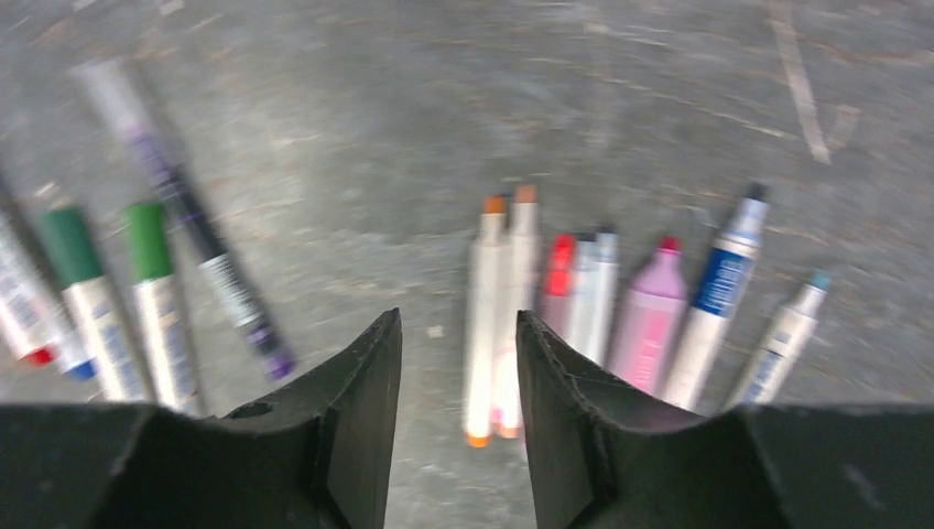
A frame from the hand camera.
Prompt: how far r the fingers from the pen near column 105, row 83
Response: approximately 16.7 centimetres

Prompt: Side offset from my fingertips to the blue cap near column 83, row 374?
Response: left 16.0 centimetres

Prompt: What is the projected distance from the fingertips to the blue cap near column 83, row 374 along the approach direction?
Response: approximately 0.9 centimetres

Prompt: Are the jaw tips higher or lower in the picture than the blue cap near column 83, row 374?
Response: higher

